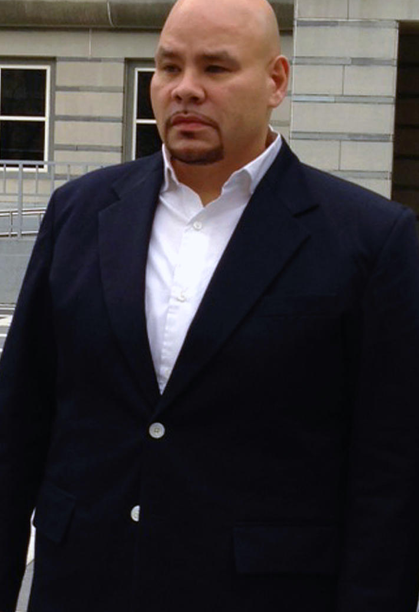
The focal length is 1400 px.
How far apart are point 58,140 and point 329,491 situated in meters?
24.7

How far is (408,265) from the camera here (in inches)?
94.1

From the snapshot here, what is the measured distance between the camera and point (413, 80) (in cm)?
2292

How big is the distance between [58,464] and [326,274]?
593 mm

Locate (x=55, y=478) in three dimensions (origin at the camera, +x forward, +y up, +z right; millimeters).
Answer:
(2511, -312, -279)

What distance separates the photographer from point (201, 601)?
7.73 feet

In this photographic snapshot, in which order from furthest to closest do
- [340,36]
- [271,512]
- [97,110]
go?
[97,110] → [340,36] → [271,512]

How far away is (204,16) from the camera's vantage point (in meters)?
2.40

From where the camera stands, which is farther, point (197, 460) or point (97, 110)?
point (97, 110)

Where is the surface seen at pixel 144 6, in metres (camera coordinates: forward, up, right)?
(25.85, 5.51, -1.20)

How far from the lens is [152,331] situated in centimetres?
242

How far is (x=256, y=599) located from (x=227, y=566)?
7 centimetres

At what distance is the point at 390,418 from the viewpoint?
2348 millimetres

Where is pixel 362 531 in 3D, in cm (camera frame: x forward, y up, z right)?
(233, -38, 26)

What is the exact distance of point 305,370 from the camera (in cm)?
235

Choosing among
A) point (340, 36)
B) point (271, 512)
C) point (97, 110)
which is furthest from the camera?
point (97, 110)

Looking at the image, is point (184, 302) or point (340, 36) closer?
point (184, 302)

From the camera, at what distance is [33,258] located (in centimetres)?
262

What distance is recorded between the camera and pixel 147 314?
2431 mm

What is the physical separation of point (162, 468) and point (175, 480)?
3cm

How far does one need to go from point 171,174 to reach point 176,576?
0.71 meters

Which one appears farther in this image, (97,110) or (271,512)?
(97,110)

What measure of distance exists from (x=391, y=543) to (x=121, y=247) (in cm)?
70
